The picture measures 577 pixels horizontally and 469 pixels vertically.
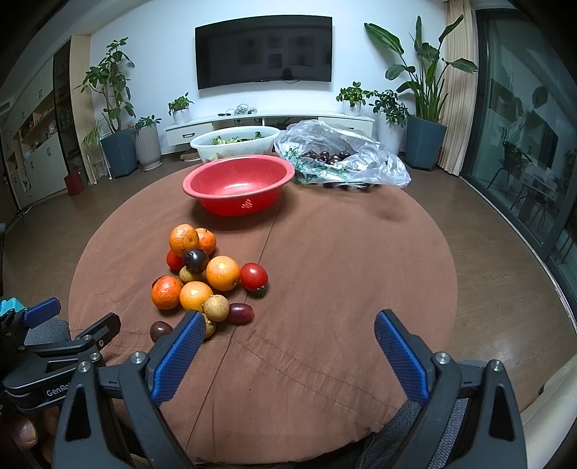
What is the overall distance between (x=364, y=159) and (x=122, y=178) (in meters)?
2.663

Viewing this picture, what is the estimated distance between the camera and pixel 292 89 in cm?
180.7

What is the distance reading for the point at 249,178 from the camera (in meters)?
0.440

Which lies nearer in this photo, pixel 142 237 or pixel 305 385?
pixel 305 385

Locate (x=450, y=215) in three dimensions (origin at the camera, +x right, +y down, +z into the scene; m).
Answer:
(1.195, -0.263, 1.307)

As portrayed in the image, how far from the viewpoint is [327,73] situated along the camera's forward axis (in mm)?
1644

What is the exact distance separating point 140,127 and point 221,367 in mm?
2449

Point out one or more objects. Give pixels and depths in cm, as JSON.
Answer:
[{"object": "longans", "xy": [215, 307], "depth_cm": 18.3}, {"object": "empty red bowl", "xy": [238, 183], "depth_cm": 43.6}]

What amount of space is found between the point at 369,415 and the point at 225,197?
30.1 centimetres

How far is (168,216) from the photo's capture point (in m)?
0.362

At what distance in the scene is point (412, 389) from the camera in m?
0.062

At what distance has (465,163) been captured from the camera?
1869 millimetres

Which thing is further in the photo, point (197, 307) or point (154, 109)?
point (154, 109)

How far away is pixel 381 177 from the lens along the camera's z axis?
332 millimetres

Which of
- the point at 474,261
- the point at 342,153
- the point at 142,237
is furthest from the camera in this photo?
the point at 474,261

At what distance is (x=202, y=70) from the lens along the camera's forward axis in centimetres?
155.4

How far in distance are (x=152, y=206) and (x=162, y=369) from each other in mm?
437

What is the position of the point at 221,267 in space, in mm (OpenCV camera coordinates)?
(-71, 17, 223)
